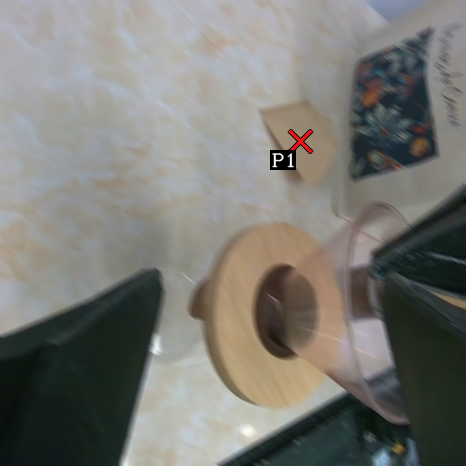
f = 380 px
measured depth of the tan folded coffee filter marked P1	49.8cm
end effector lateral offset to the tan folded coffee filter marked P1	right by 4.1cm
